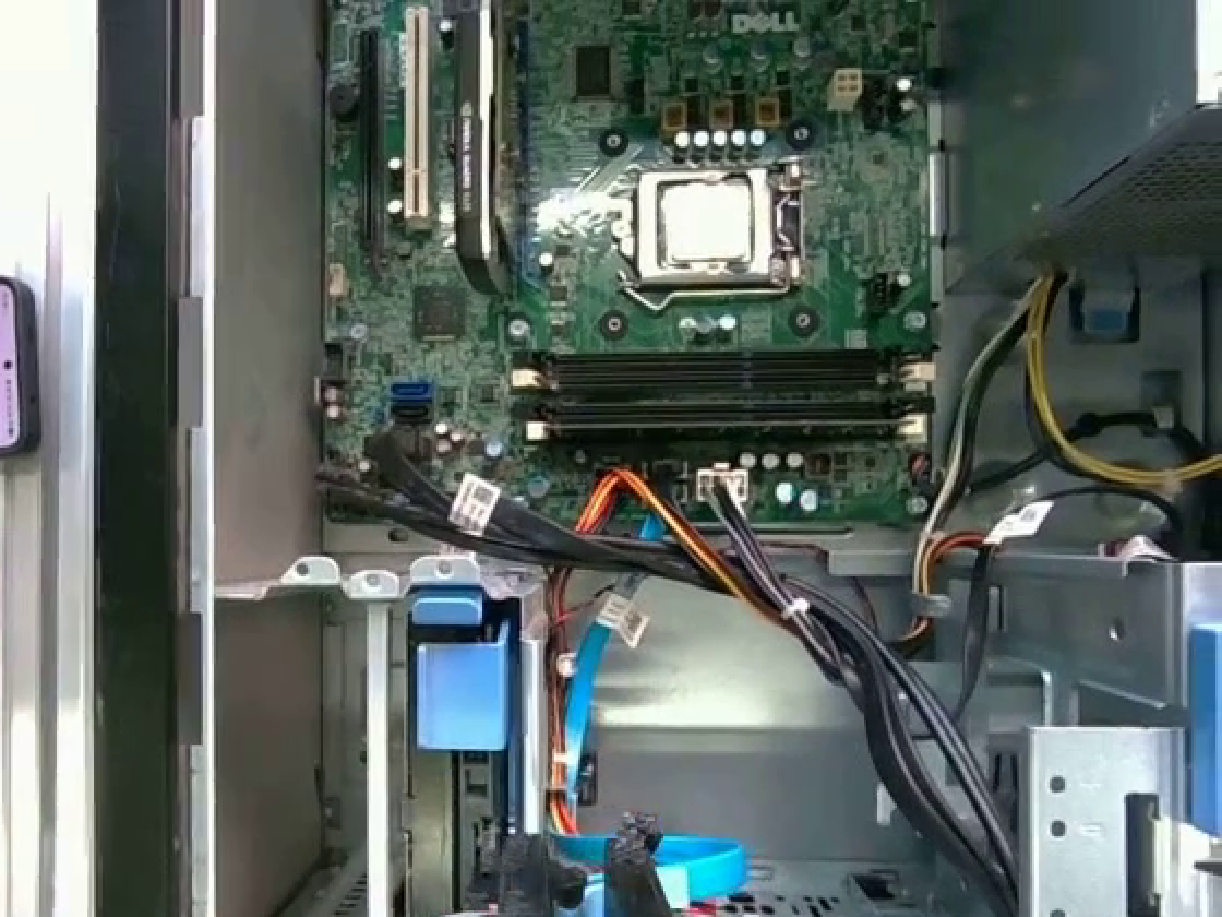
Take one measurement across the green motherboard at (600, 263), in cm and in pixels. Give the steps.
True size ≈ 24.3 cm
Edge pixels: (328, 263), (930, 263)
Size in pixels = 930 - 328 = 602 px
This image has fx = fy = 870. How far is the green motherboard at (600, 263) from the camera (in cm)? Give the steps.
Distance from the camera = focal length · true size / size in pixels = 870 · 24.3 / 602 = 35.1 cm
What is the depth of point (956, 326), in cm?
34.7
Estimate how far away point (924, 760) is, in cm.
26.8
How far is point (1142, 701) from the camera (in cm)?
20.6
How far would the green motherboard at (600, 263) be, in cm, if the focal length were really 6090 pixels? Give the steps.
Distance from the camera = focal length · true size / size in pixels = 6090 · 24.3 / 602 = 245.8 cm
